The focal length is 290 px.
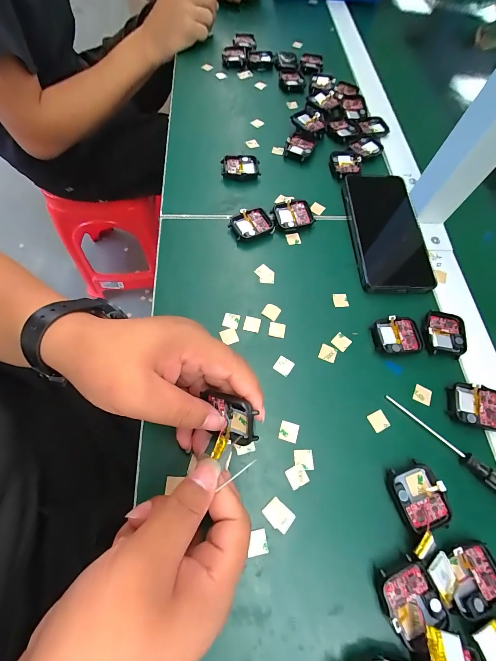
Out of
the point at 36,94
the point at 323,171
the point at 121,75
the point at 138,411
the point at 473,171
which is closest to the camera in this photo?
the point at 138,411

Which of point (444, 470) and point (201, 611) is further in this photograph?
point (444, 470)

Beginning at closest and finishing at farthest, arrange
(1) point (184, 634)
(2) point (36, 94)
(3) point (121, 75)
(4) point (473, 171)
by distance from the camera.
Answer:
(1) point (184, 634) < (4) point (473, 171) < (2) point (36, 94) < (3) point (121, 75)

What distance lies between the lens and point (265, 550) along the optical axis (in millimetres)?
208

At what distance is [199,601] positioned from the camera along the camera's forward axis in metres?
0.138

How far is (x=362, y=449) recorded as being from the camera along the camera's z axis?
242 mm

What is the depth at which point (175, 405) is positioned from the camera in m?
0.188

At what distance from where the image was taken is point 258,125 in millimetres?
410

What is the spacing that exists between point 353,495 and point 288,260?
23.0 centimetres

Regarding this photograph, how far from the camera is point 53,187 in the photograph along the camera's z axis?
648 millimetres

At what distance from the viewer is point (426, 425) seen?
0.250 m

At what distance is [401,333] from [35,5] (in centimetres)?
70.5

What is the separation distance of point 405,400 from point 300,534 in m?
0.144

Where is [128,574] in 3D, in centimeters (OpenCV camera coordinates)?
(-5.7, 11.6, 13.5)

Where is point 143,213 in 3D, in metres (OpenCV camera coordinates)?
(-0.295, -0.328, 0.803)

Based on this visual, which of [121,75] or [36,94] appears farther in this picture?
[121,75]

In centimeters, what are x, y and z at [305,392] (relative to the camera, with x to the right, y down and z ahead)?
(5.2, 5.6, 25.9)

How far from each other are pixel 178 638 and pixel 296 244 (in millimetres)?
321

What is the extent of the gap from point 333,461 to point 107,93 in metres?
0.674

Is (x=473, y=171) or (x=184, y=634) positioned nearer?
(x=184, y=634)

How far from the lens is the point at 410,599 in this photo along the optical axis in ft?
0.639

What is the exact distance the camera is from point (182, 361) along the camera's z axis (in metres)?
0.190

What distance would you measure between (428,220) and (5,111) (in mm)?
631
